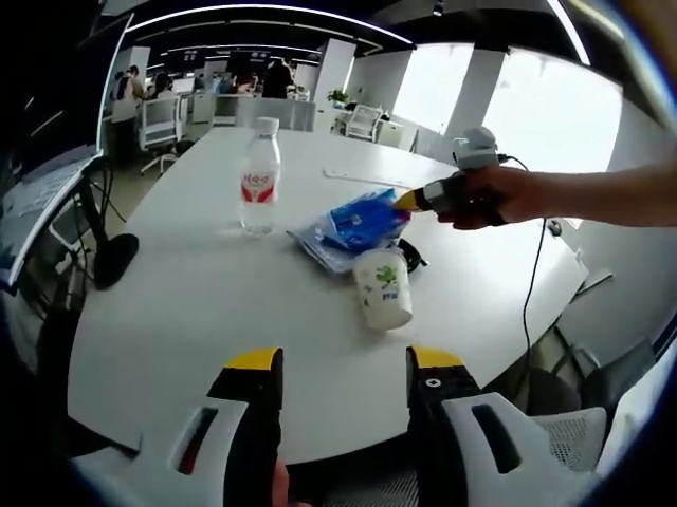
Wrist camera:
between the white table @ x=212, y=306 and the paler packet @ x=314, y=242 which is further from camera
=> The paler packet
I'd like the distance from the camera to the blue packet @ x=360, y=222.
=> About 34.5 cm
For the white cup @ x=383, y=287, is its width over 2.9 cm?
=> Yes
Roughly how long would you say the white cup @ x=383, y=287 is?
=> About 9.7 cm
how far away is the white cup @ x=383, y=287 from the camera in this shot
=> About 23.3 cm
